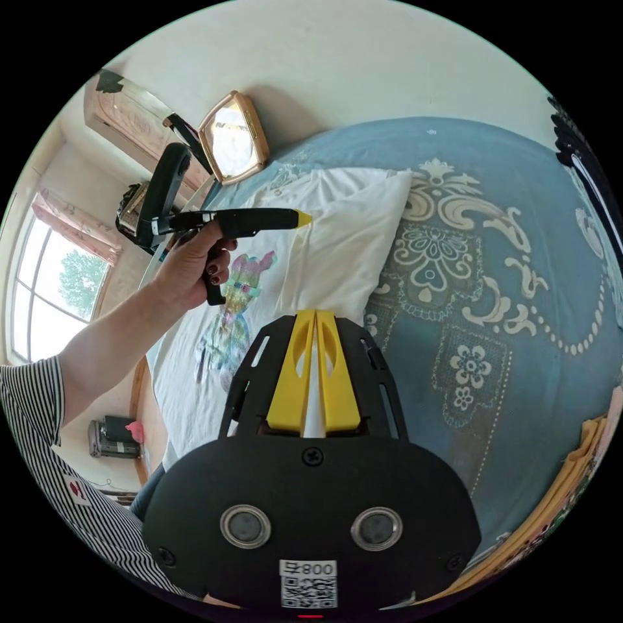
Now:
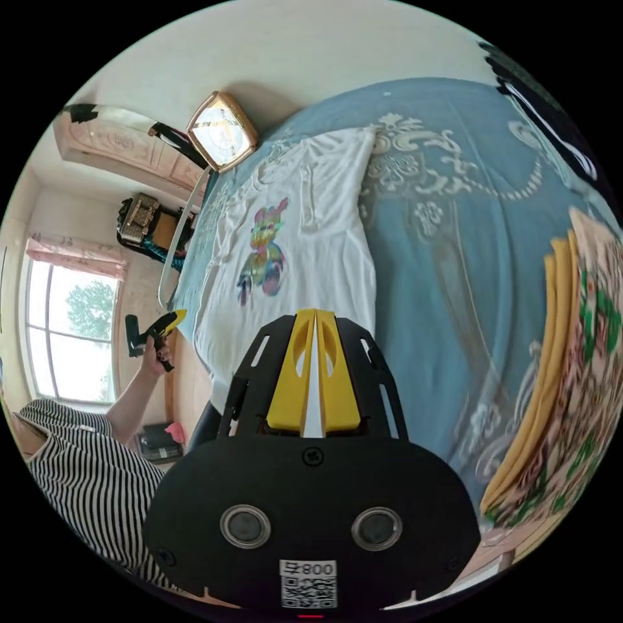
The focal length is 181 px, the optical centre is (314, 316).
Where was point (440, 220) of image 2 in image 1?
[481, 383]
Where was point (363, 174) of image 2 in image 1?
[385, 253]
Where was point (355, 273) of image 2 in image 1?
hidden
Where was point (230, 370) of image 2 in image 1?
[181, 442]
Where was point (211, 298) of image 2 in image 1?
[174, 344]
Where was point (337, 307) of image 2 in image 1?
hidden
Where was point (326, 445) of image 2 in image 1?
on the gripper
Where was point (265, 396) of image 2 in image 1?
on the gripper
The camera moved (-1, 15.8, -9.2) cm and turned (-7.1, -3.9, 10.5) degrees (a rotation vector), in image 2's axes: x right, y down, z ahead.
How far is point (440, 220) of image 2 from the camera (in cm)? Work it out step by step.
In image 1: (481, 383)
Lens distortion: too large to triangulate
Estimated depth ≈ 20.6 cm
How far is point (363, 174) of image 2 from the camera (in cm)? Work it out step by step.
In image 1: (385, 253)
Lens distortion: too large to triangulate
Estimated depth ≈ 28.4 cm
